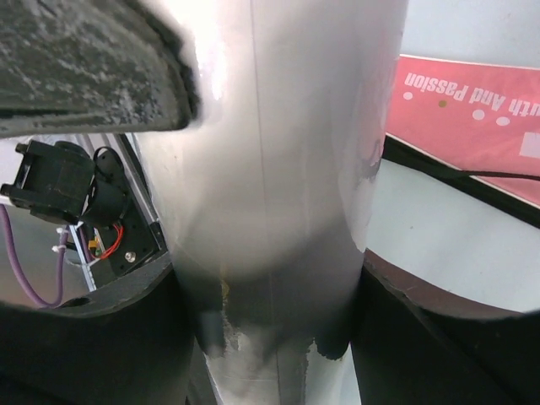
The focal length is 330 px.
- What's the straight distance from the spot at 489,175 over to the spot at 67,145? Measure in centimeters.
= 46.2
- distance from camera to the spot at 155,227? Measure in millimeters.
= 451
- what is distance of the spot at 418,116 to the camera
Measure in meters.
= 0.374
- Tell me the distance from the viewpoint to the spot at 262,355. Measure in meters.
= 0.098
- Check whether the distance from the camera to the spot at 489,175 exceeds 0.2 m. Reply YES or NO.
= YES.
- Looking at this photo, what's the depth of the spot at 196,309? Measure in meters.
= 0.099
